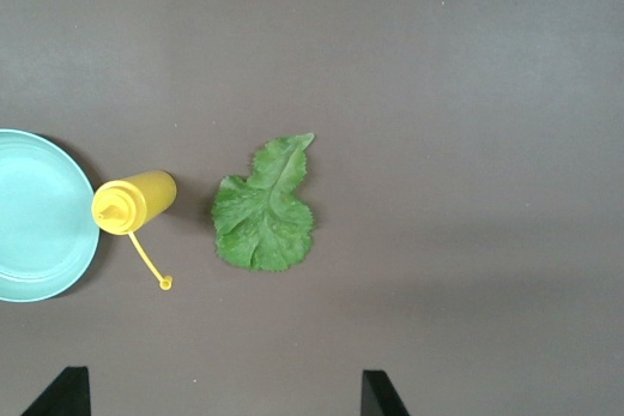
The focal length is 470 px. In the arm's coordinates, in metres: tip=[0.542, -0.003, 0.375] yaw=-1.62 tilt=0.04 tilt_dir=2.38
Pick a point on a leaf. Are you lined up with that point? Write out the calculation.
Leaf: pixel (264, 227)
Spot straight below the gripper: (257, 215)
Error right in the picture ≈ 0.008 m
Error up in the picture ≈ -0.014 m
Picture right, in the arm's axes = (cos(yaw), sin(yaw)) = (cos(-1.62), sin(-1.62)) = (-0.049, -0.999)
Picture up, in the arm's axes = (-sin(yaw), cos(yaw)) = (0.999, -0.049)
Move = error right × picture right + error up × picture up = 0.008 × (-0.049, -0.999) + (-0.014) × (0.999, -0.049) = (-0.014, -0.007) m
Target = tip + move = (0.542, -0.003) + (-0.014, -0.007) = (0.528, -0.010) m
Length of the move = √((-0.014)² + (-0.007)²) = 0.016 m
Lined up (within 0.02 m)? 0.016 < 0.02, so yes
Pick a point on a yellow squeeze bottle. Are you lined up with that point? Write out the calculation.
Yellow squeeze bottle: pixel (128, 203)
Spot straight below the gripper: (257, 215)
Error right in the picture ≈ -0.103 m
Error up in the picture ≈ 0.034 m
Picture right, in the arm's axes = (cos(yaw), sin(yaw)) = (cos(-1.62), sin(-1.62)) = (-0.049, -0.999)
Picture up, in the arm's axes = (-sin(yaw), cos(yaw)) = (0.999, -0.049)
Move = error right × picture right + error up × picture up = -0.103 × (-0.049, -0.999) + 0.034 × (0.999, -0.049) = (0.039, 0.101) m
Target = tip + move = (0.542, -0.003) + (0.039, 0.101) = (0.581, 0.098) m
Length of the move = √(0.039² + 0.101²) = 0.108 m
Lined up (within 0.02 m)? 0.108 ≥ 0.02, so no
